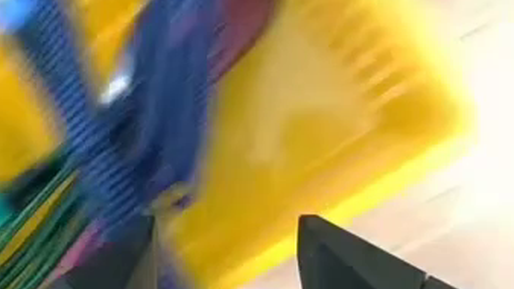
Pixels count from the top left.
planar end effector move to the yellow basket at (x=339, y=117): 4.9 cm right and 0.3 cm up
end effector approach offset of the yellow basket: 8.9 cm
